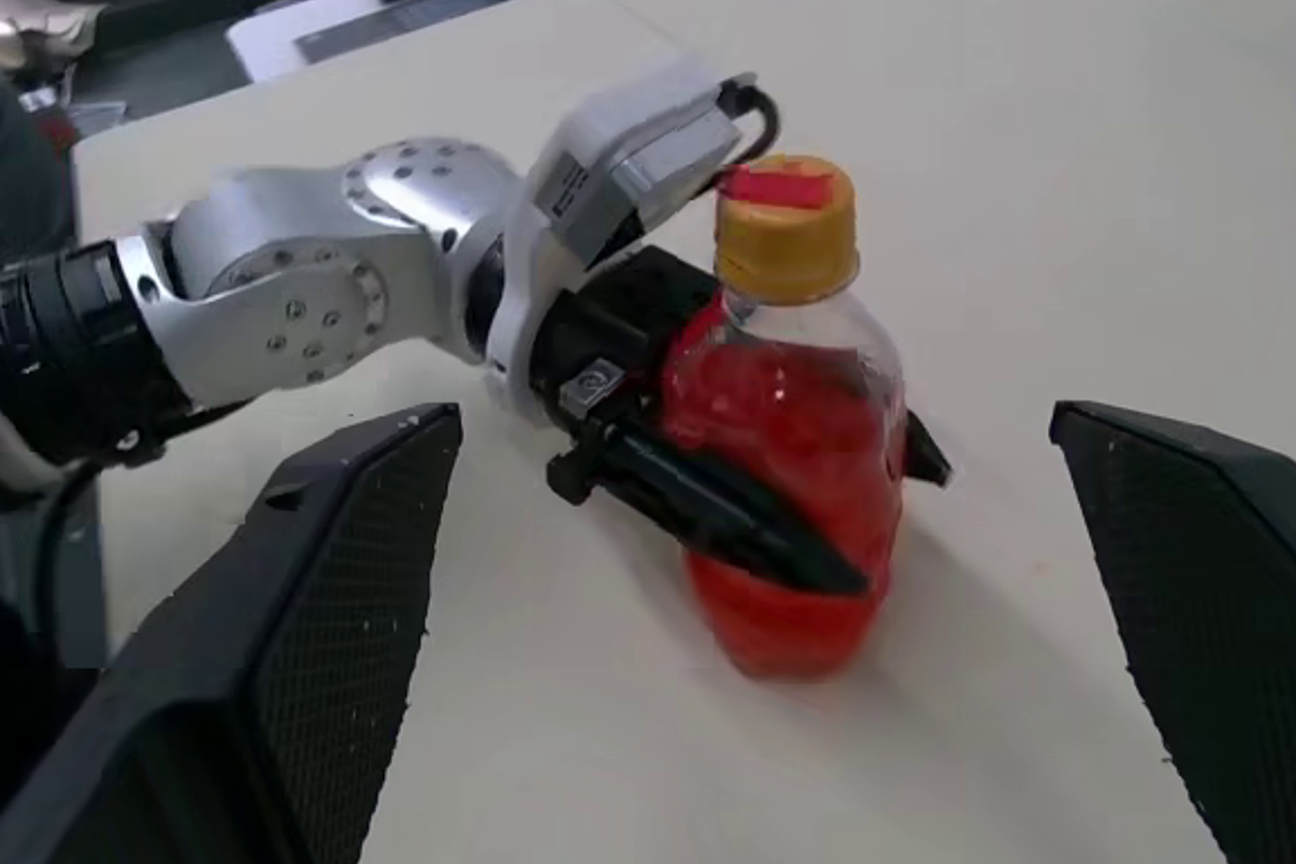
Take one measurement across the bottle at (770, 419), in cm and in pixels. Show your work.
True size ≈ 5.9 cm
Edges: (667, 432), (904, 403)
Size in pixels = √((904 - 667)² + (432 - 403)²) = 239 px
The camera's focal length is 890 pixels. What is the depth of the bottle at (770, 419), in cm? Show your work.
Depth = focal length · true size / size in pixels = 890 · 5.9 / 239 = 22.0 cm
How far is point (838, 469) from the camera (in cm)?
21.2
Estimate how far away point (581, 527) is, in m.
0.324
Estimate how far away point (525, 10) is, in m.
0.701
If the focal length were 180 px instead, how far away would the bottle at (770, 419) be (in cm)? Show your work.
Depth = focal length · true size / size in pixels = 180 · 5.9 / 239 = 4.4 cm
